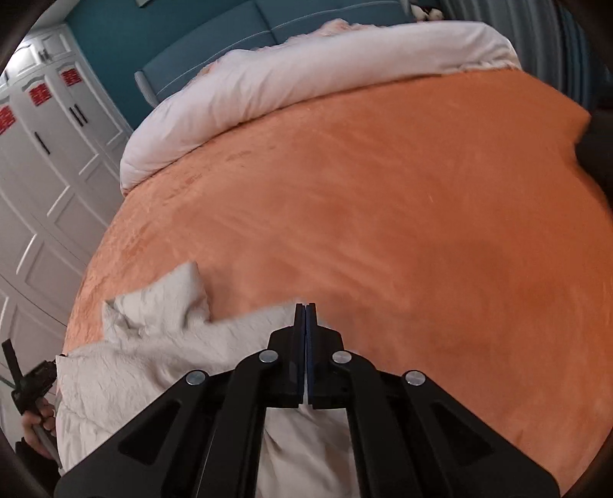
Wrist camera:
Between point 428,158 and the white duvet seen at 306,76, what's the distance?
approximately 45.7 cm

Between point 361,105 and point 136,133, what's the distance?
approximately 86.5 cm

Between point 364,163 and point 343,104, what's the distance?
approximately 29.1 cm

